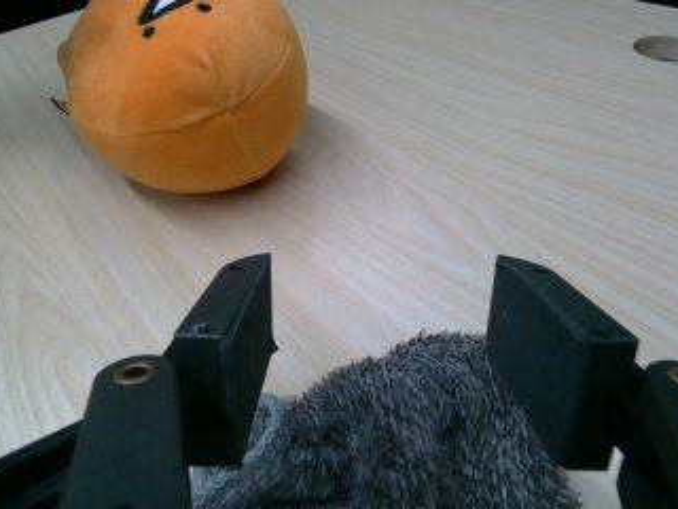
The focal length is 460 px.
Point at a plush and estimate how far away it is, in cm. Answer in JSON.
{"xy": [183, 96], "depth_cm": 20.1}
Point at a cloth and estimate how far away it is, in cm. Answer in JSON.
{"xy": [418, 423], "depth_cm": 12.4}
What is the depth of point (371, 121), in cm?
30.7
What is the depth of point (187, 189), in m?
0.241
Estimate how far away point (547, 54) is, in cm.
35.6
